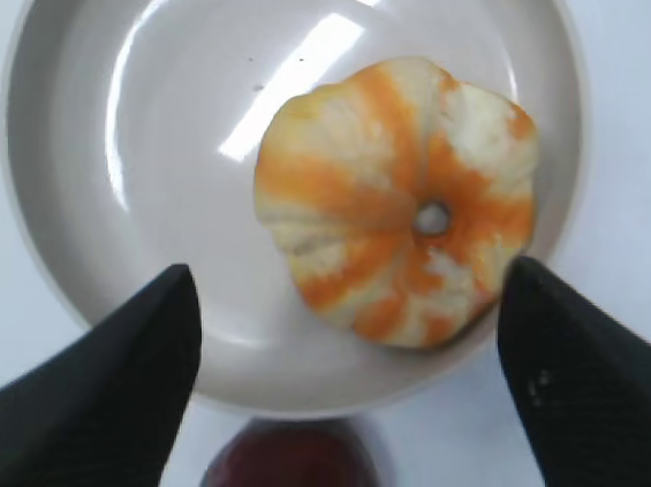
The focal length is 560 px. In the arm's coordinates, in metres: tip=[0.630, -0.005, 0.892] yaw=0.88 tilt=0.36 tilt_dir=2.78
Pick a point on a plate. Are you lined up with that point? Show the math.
Plate: at (137, 142)
Spot straight below the gripper: (372, 248)
Error right in the picture: about -0.095 m
Error up in the picture: about 0.035 m
Picture right, in the arm's axes = (cos(yaw), sin(yaw)) = (cos(0.88), sin(0.88)) = (0.637, 0.771)
Picture up, in the arm's axes = (-sin(yaw), cos(yaw)) = (-0.771, 0.637)
Move = error right * picture right + error up * picture up = -0.095 * (0.637, 0.771) + 0.035 * (-0.771, 0.637) = (-0.087, -0.051) m
New position = tip + move = (0.630, -0.005) + (-0.087, -0.051) = (0.543, -0.056) m
Distance to move = sqrt((-0.087)^2 + (-0.051)^2) = 0.101 m
Lined up (within 0.02 m)? 0.101 >= 0.02, so no
